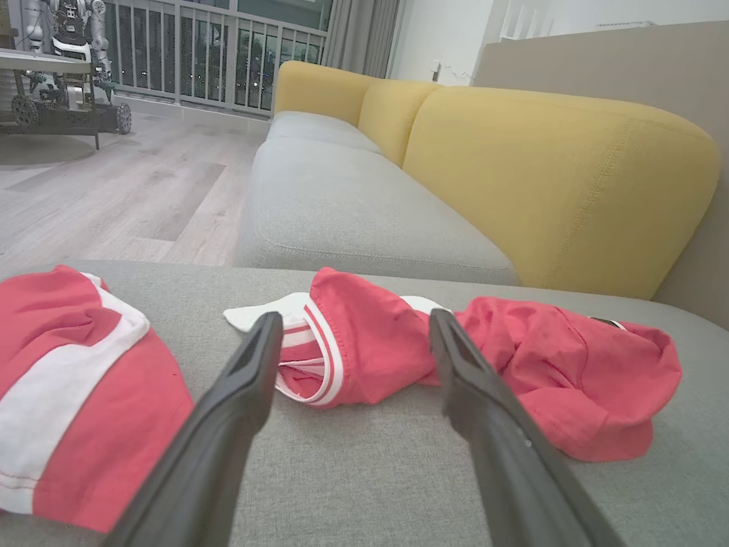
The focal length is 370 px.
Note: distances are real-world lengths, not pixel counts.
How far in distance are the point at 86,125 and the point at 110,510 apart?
112.10 inches

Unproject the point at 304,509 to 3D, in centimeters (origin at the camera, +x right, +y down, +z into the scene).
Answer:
(-3.4, 13.4, 20.2)

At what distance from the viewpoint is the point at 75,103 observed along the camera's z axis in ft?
7.491

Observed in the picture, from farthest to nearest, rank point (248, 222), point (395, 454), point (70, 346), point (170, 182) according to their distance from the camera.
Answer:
point (170, 182)
point (248, 222)
point (395, 454)
point (70, 346)

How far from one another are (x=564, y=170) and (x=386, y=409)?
66.5 cm

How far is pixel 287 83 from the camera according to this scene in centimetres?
266.0

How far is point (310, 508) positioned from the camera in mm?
204

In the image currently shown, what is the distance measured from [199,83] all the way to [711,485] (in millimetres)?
4226

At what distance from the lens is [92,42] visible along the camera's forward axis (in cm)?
225.2

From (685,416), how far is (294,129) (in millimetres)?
1789

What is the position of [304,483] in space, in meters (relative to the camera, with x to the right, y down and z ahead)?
(-0.036, 0.126, 0.215)

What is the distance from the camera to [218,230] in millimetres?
1417

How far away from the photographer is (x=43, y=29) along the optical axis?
2.062 m

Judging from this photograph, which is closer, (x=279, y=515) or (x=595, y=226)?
(x=279, y=515)

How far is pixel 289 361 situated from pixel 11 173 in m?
2.005

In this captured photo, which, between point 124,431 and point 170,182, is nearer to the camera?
point 124,431

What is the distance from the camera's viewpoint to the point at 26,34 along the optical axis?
2.096 metres

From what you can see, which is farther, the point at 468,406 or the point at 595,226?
the point at 595,226

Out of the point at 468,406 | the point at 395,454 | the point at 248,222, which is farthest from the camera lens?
the point at 248,222

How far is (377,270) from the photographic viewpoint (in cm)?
66.1

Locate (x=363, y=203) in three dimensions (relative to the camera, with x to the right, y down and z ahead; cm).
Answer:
(-0.3, -15.2, 81.4)

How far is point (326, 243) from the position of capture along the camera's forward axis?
650 mm

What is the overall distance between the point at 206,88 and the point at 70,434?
409.7cm
